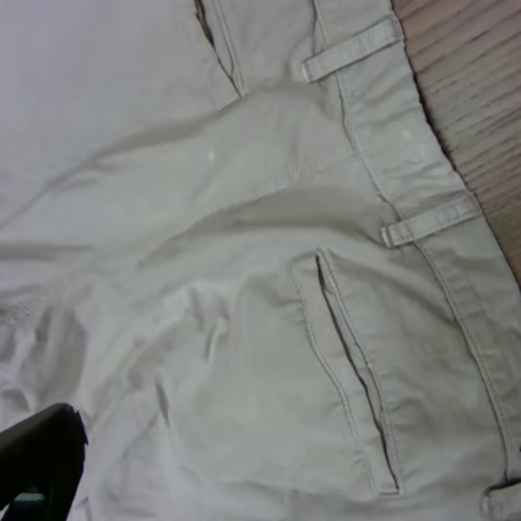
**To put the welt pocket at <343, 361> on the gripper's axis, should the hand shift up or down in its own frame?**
down

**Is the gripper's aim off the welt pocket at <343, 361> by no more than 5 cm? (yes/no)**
no

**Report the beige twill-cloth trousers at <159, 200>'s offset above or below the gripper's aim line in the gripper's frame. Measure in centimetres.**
2.6 cm down

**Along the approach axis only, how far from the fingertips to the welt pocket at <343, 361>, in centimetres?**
15.7 cm

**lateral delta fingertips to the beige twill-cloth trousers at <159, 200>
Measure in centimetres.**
10.0 cm left

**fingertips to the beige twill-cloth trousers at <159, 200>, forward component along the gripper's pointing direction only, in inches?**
9.4 in

